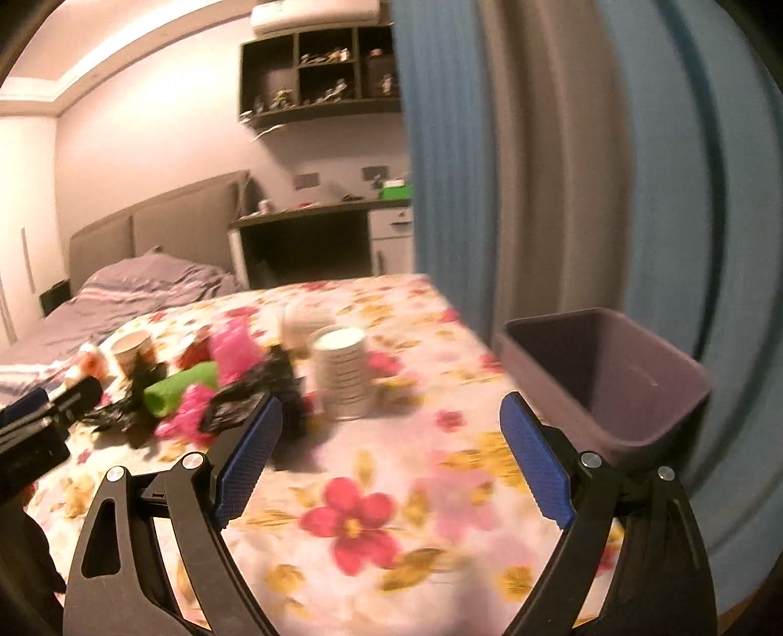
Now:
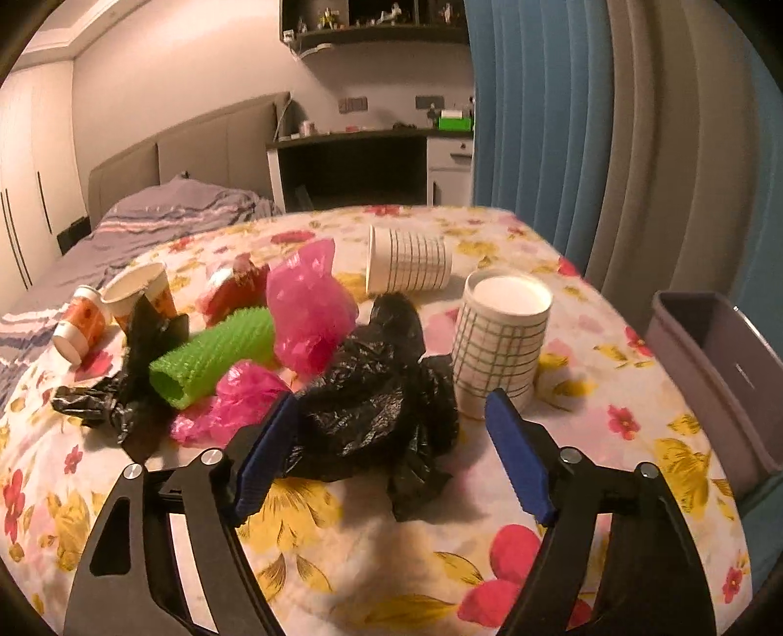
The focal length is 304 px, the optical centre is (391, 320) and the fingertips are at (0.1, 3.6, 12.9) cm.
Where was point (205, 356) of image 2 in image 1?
[178, 385]
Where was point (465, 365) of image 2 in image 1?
[317, 384]
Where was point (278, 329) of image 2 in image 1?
[219, 369]
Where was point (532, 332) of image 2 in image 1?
[345, 359]
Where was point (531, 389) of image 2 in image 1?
[371, 400]
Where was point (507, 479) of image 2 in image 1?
[344, 452]
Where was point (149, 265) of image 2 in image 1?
[138, 332]
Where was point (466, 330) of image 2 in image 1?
[312, 362]
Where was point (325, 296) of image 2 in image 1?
[241, 348]
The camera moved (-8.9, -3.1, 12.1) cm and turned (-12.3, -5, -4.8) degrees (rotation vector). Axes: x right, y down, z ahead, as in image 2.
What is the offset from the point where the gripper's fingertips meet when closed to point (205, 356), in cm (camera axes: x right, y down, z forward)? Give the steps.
Same point in image 1: (178, 385)
Lens distortion: too large to triangulate
Depth by eye ≈ 17.0 cm
Right of the camera ≈ -12.1 cm
Down from the camera ≈ 2.4 cm
From the fingertips = (right, down, depth) - fingertips = (-12.1, 2.4, 17.0) - (0.1, 3.6, 12.9) = (-12.2, -1.2, 4.1) cm
Would closing now pinch that exact spot? no
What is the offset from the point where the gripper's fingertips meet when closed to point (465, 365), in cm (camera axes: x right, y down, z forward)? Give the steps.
Same point in image 1: (317, 384)
Lens distortion: small
With the camera's turn undone = (317, 384) rotated by (12.3, 5, 4.8) degrees = (344, 312)
Disparity in x = 344 - 465 = -121 px
Pixels from centre = 344 - 391 = -47 px
Depth = (focal length × move right - pixels from centre × move ahead) / disparity = (304 × (-8.9) - (-47) × 12.1) / (-121) = (-2705.6 - (-568.7)) / (-121) = -2136.9 / (-121) = 17.7 cm
Right of the camera = (x - centre x) × depth / focal length = (465 - 391) × 17.7 / 304 = 4.3 cm
Down from the camera = (y - centre y) × depth / focal length = (365 - 320) × 17.7 / 304 = 2.6 cm
From the fingertips = (right, down, depth) - fingertips = (4.3, 2.6, 17.7) - (0.1, 3.6, 12.9) = (4.2, -1.0, 4.8) cm
Would closing now pinch that exact spot? no
